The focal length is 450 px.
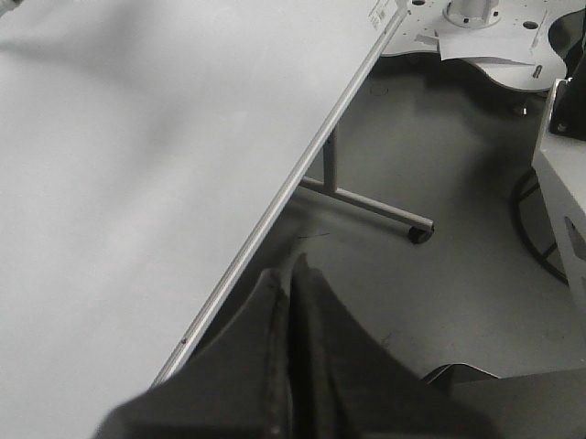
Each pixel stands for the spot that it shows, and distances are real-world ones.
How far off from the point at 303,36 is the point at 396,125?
1.163m

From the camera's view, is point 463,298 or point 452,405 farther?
point 463,298

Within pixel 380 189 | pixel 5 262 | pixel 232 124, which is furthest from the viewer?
pixel 380 189

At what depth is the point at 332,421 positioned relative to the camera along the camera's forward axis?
2.78 inches

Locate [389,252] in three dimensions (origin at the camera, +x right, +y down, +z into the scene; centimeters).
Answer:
(28.5, 16.0, 133.7)

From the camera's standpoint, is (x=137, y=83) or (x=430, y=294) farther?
(x=430, y=294)

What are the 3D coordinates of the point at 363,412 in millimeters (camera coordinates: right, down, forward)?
(10, 30, 64)

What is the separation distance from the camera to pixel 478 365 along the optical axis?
112.7 cm

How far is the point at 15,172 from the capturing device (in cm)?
32.6

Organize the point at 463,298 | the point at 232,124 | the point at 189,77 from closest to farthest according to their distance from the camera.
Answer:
1. the point at 189,77
2. the point at 232,124
3. the point at 463,298

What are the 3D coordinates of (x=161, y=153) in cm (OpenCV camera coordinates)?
(-12.0, -4.2, 40.9)

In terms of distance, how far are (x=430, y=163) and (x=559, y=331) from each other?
2.066 feet

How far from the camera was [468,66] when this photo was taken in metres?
1.824

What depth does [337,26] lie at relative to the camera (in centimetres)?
59.7

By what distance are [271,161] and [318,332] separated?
1.382 ft

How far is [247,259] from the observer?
0.475 metres

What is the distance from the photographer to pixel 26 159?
1.087 feet

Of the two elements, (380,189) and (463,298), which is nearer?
(463,298)

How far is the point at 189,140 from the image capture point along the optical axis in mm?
429

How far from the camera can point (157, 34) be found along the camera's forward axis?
16.00 inches

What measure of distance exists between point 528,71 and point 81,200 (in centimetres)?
164.4

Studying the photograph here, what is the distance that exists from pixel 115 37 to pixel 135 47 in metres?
0.017

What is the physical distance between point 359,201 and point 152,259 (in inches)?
39.17
